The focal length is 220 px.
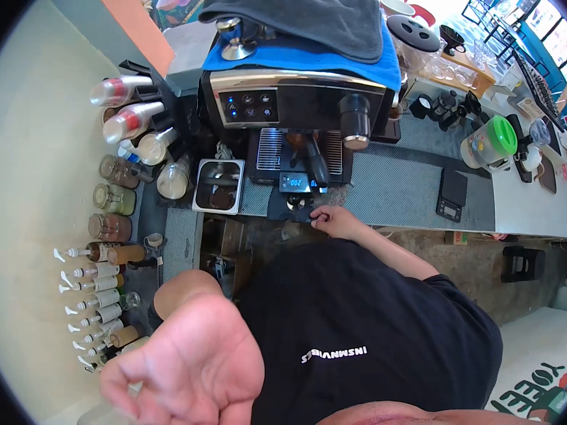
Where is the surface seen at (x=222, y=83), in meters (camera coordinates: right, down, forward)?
(-0.095, -0.195, 0.281)

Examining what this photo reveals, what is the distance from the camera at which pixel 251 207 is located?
0.75 m

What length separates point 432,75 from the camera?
0.54 metres

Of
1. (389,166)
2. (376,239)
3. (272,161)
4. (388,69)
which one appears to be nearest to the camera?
(388,69)

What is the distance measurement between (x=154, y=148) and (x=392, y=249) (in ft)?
2.26

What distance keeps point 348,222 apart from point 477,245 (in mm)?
1866

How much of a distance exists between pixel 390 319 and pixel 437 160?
0.75 meters

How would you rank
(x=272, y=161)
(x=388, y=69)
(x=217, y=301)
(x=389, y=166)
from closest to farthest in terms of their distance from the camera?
(x=217, y=301) → (x=388, y=69) → (x=272, y=161) → (x=389, y=166)

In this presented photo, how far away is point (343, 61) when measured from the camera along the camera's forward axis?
244 millimetres

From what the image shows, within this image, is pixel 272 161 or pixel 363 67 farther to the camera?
pixel 272 161

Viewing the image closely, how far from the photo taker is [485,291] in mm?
1135

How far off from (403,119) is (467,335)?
79.6 cm

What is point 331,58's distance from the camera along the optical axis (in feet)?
0.81

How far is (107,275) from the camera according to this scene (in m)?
0.65

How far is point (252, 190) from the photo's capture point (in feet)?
2.48

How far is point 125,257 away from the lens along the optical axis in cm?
59.9

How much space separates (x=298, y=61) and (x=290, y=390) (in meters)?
0.39

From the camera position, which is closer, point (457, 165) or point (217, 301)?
point (217, 301)

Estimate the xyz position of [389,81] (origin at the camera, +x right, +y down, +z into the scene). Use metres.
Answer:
(0.145, -0.183, 0.237)

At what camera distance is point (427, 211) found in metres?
0.69

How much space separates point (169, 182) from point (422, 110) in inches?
38.22

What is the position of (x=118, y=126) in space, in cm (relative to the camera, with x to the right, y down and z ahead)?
(-36.4, -18.5, 34.7)

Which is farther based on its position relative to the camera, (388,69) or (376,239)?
(376,239)
